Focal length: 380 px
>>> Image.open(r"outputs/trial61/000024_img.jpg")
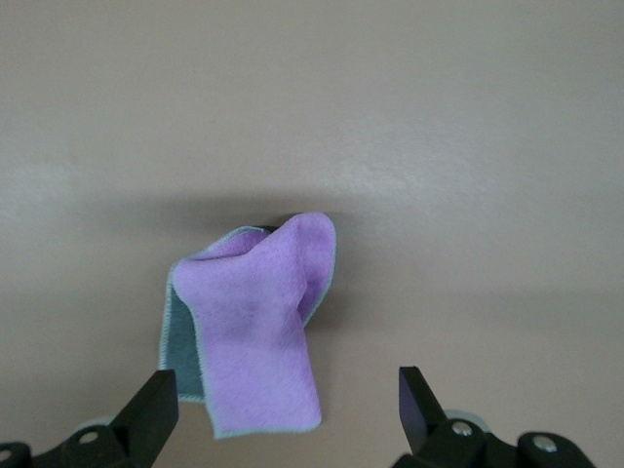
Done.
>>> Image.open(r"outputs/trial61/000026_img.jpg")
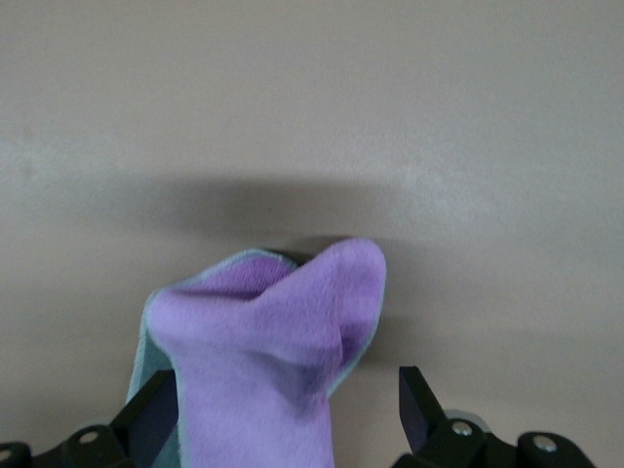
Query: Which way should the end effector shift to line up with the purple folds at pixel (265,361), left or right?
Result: Left.
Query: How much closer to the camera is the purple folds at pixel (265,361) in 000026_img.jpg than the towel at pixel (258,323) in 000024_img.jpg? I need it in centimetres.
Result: 10.0 centimeters.
